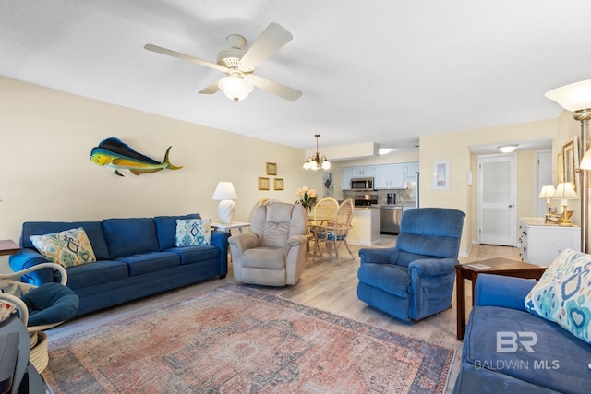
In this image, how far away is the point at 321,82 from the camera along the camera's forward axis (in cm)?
272

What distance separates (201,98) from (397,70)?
219 cm

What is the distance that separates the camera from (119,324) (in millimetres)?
2322

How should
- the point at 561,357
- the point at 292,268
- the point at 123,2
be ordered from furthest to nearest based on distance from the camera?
the point at 292,268 > the point at 123,2 > the point at 561,357

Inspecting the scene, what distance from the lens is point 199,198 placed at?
438 cm

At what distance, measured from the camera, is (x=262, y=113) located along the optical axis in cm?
372

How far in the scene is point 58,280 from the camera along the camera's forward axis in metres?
2.29

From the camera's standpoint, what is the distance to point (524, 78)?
2.60 m

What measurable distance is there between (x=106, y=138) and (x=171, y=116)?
0.93 metres

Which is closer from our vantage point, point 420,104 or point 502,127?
point 420,104

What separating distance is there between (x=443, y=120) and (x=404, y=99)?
1331mm

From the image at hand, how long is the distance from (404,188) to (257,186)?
4.25m

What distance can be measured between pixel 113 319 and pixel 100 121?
2350mm

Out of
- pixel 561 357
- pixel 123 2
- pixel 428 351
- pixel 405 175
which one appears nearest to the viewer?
pixel 561 357

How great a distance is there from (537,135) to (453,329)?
3.69m

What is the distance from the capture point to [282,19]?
1.73 metres

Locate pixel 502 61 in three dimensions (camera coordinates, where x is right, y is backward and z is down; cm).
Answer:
(178, -226, -116)

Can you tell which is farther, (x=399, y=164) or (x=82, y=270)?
(x=399, y=164)

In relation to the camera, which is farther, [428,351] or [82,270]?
[82,270]

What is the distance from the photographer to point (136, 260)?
2816mm

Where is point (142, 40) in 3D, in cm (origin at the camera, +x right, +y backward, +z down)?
(-114, -197, -117)

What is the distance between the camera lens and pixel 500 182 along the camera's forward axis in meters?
5.67

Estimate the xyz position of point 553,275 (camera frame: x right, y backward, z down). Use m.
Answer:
(1.40, -1.44, 0.43)
